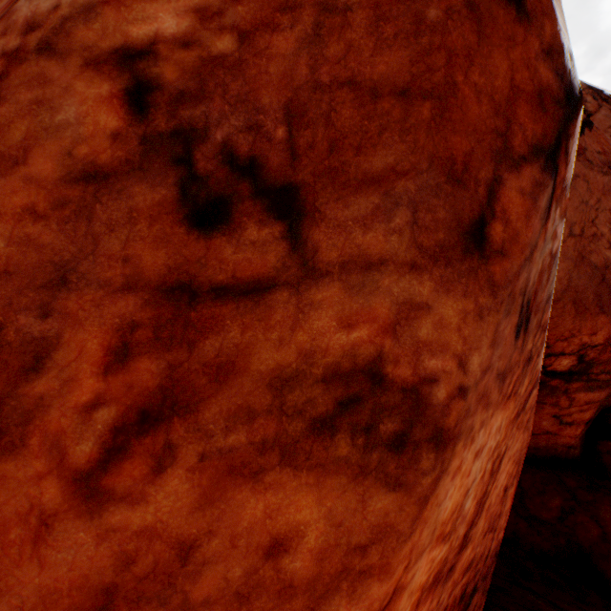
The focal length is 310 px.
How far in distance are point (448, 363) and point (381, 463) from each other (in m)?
0.65

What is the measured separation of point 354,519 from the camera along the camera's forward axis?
151cm

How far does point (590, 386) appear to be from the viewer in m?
8.16

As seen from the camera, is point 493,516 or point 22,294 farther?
point 493,516

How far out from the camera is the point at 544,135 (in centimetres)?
187

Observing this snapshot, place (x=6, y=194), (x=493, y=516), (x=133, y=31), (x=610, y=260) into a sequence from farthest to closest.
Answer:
(x=610, y=260), (x=493, y=516), (x=133, y=31), (x=6, y=194)

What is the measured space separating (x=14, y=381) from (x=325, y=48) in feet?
6.69

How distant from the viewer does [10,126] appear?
1.36 metres

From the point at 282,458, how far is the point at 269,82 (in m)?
1.73

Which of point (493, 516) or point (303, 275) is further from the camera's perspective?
point (493, 516)

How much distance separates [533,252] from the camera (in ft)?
6.79

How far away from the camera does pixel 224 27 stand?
140cm

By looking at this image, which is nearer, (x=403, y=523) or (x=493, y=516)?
(x=403, y=523)

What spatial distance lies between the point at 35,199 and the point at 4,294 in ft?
1.43

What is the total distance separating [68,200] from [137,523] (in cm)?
146

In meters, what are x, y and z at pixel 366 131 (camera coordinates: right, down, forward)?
(0.28, -0.82, 1.43)

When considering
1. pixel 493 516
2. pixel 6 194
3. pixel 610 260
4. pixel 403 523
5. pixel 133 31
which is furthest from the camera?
pixel 610 260

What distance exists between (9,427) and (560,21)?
3.75 m

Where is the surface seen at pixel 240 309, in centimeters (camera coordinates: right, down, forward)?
(-30, 2, 139)

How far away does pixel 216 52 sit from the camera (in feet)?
4.55

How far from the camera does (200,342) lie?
54.3 inches

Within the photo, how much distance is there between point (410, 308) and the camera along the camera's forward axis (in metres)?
1.53

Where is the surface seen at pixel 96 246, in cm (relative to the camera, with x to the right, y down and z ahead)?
(-92, -26, 135)
